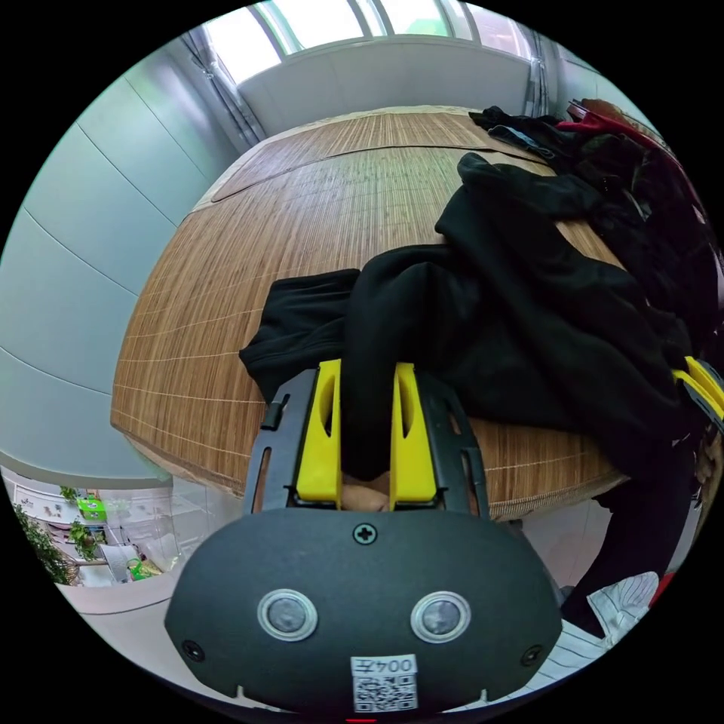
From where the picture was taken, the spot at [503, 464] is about 197 millimetres away.
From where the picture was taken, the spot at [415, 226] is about 322 millimetres away.
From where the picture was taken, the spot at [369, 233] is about 337 millimetres away.
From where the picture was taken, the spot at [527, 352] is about 205 millimetres away.
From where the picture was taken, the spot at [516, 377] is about 206 millimetres away.
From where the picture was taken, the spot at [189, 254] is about 493 millimetres away.
